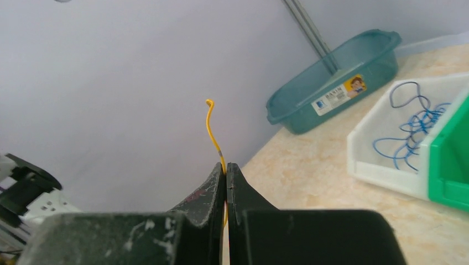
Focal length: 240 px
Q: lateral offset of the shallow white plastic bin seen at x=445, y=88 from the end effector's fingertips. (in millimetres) right: 309
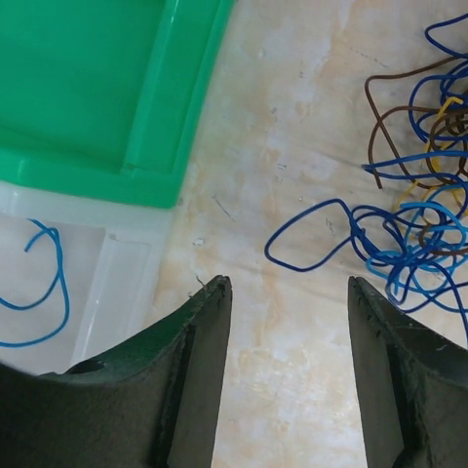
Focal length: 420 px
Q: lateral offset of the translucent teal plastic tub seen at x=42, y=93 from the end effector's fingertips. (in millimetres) left: 122
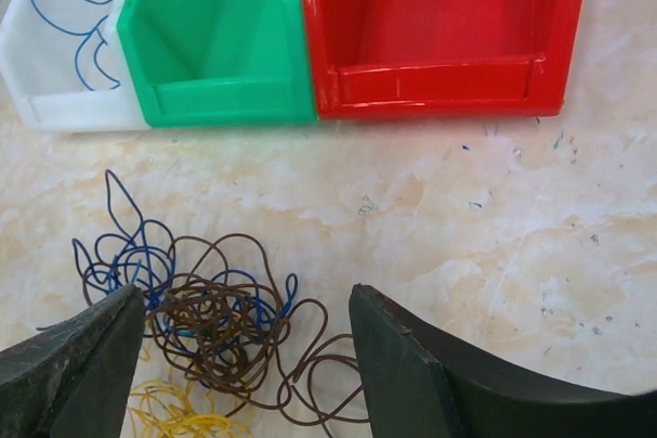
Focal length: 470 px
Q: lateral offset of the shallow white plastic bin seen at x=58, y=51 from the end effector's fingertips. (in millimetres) left: 157
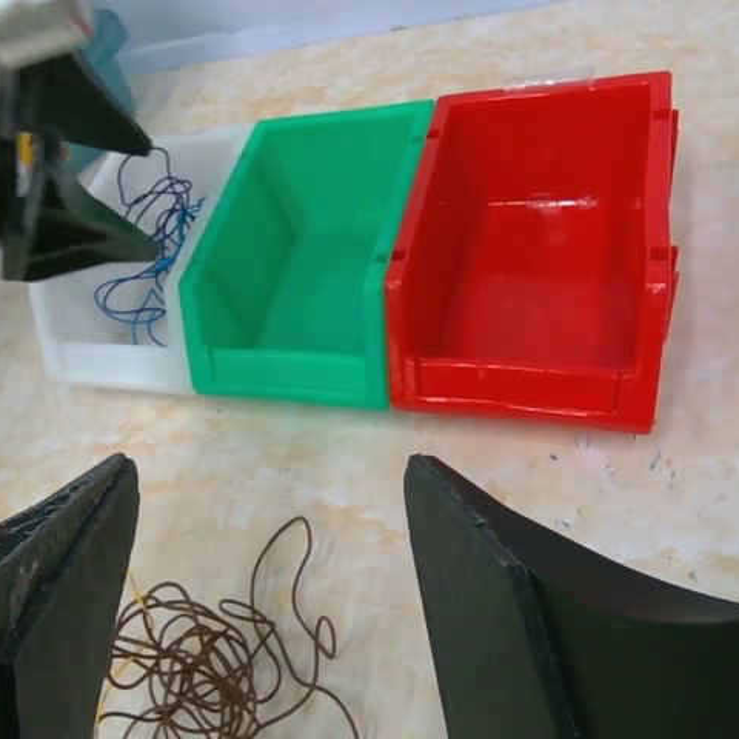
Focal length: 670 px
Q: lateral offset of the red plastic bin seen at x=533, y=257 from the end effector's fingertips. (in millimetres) right: 148
